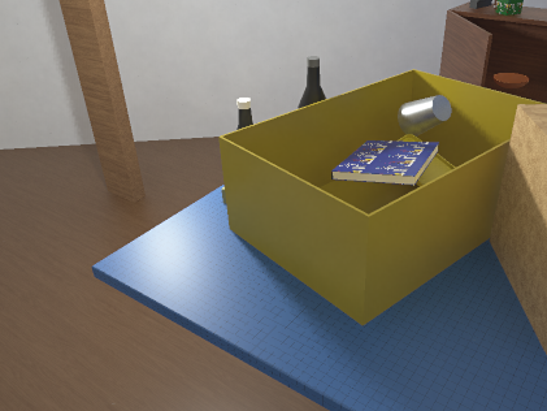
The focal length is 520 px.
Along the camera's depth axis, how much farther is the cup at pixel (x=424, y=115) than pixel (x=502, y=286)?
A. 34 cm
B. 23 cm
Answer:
B
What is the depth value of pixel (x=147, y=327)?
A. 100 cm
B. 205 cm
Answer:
B
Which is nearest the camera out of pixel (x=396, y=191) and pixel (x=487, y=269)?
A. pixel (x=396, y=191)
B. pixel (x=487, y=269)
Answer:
B
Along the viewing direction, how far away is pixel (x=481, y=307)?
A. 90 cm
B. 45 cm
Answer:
A
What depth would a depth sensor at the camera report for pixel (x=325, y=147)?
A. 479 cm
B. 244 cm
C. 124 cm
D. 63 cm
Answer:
C
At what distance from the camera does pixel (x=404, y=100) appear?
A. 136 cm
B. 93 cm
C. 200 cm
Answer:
A
